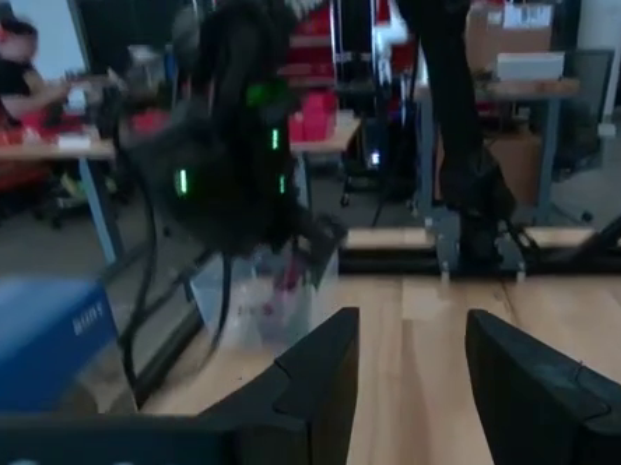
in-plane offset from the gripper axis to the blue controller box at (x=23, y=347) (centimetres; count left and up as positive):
18.5, -6.2
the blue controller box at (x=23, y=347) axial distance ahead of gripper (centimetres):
9.3
